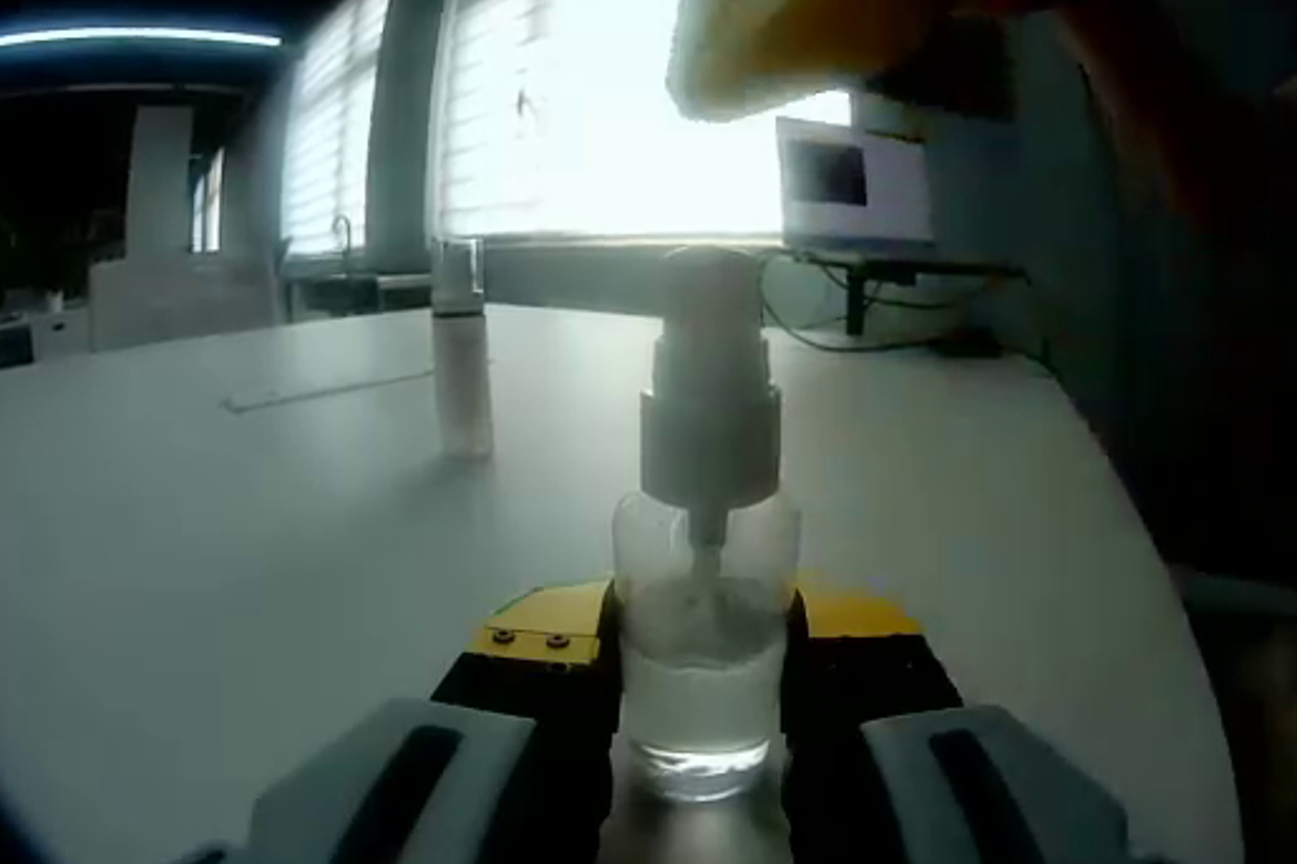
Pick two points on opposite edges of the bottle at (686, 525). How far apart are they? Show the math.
True size ≈ 3.0 cm
Edge pixels: (615, 525), (797, 525)
Size in the image = 797 - 615 = 182 px
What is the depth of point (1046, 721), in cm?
9.0
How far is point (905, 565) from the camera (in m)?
0.178
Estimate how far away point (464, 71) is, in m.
1.907
